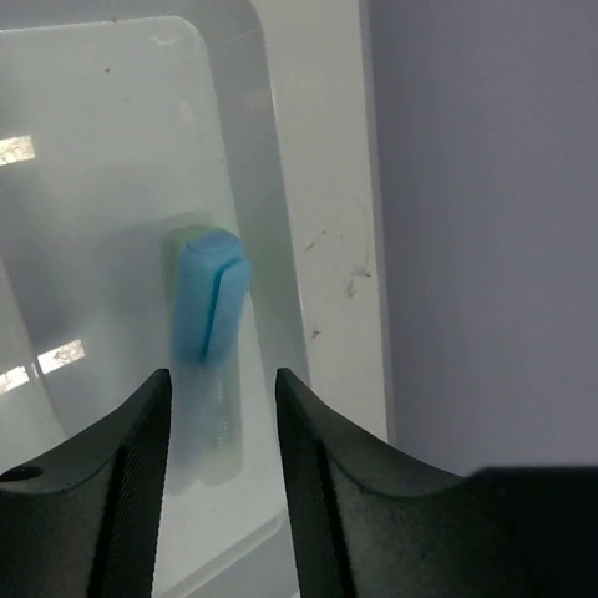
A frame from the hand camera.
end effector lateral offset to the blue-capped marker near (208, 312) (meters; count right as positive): -0.006
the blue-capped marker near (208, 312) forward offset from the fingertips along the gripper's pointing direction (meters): 0.036
